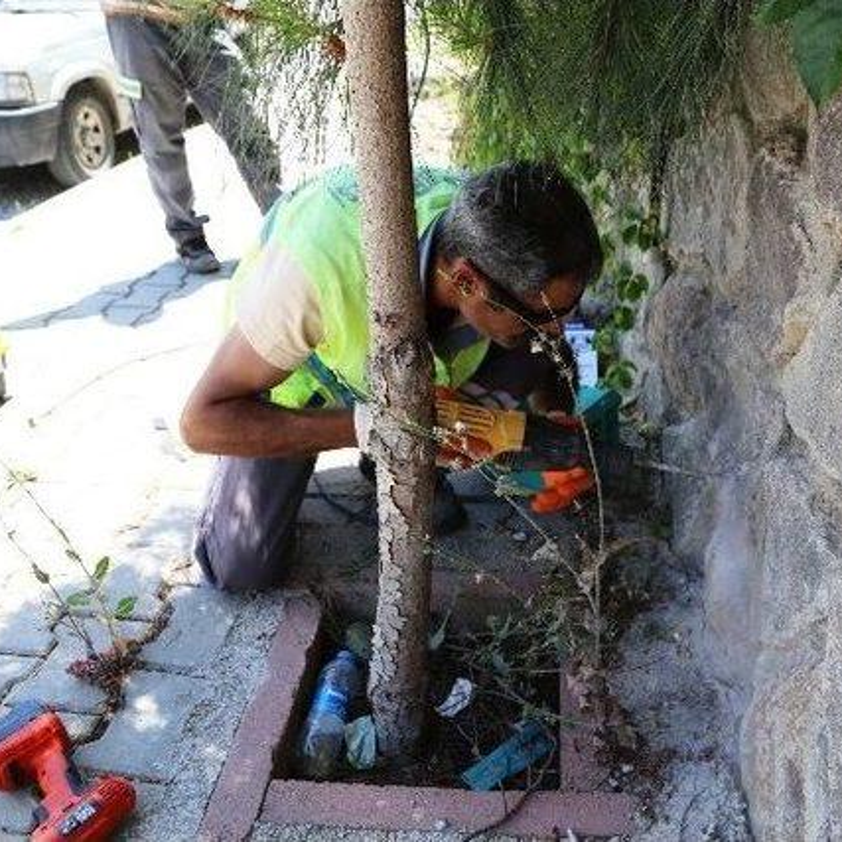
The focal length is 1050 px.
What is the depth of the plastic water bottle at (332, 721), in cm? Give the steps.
Opposite edges: (349, 651), (312, 777)
Actual span ≈ 27.0 cm
Span in the image = √((349 − 312)² + (777 − 651)²) = 131 px
Depth = focal length × actual span / span in the image = 1050 × 27.0 / 131 = 216.4 cm
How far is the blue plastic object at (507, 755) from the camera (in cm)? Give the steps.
Opposite edges: (470, 789), (547, 725)
Actual span ≈ 19.9 cm
Span in the image = √((547 − 470)² + (789 − 725)²) = 100 px
Depth = focal length × actual span / span in the image = 1050 × 19.9 / 100 = 208.9 cm
